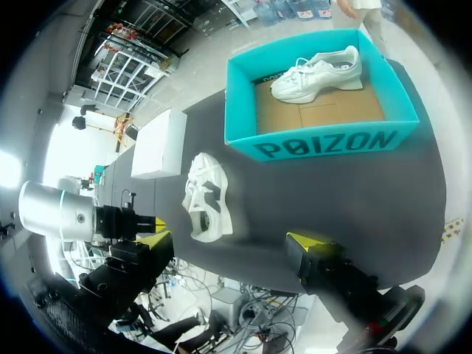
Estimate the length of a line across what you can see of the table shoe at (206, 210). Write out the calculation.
Actual span ≈ 28.2 cm
Edges: (200, 152), (210, 242)
Apparent span = √((210 - 200)² + (242 - 152)²) = 91 px
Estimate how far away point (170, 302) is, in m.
1.795
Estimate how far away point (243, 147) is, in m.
0.332
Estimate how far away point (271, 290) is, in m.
0.921
